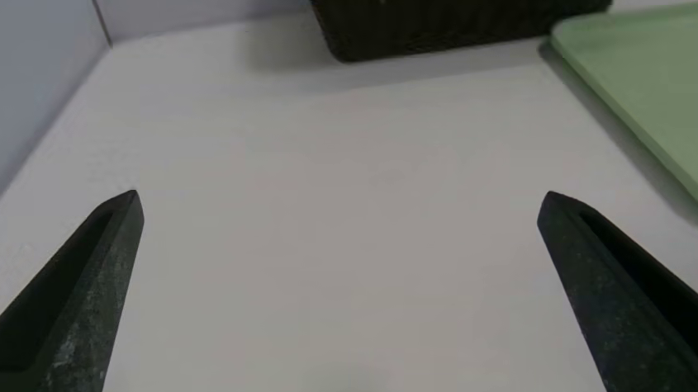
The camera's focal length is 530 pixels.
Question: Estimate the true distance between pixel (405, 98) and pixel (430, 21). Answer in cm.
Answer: About 7.6cm

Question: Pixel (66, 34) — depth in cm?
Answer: About 51.0cm

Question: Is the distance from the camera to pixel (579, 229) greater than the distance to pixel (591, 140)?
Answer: No

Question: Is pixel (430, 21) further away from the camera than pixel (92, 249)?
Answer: Yes

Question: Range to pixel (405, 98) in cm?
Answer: About 42.2cm

